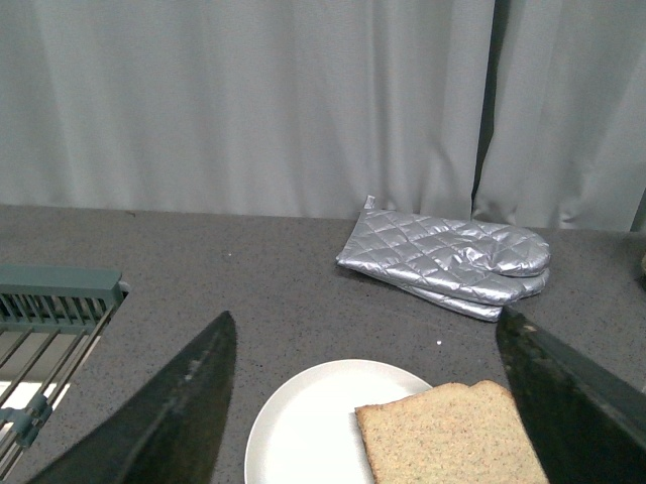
Depth of the bread seen at 454,433 from the viewer? (in cm) Round it. Leave out the unit.
Answer: 33
Relative to my fingertips, how far to the side is the bread seen at 454,433? (in cm) Round it.
Answer: right 10
How far left/right, up/down and in/out from the fingertips is the plate seen at 306,434? (in cm) Round it.
Answer: left 2; down 25; forward 14
